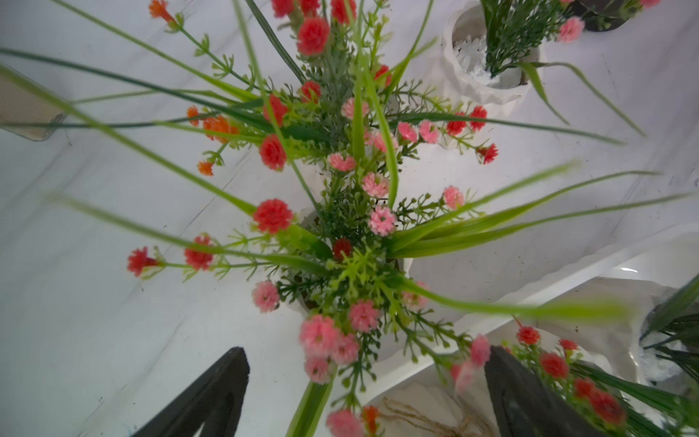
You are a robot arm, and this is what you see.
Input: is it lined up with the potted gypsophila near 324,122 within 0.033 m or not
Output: nope
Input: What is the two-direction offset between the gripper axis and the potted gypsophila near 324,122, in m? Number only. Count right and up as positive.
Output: -0.014, 0.076
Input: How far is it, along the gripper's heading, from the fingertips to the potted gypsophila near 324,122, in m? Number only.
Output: 0.040
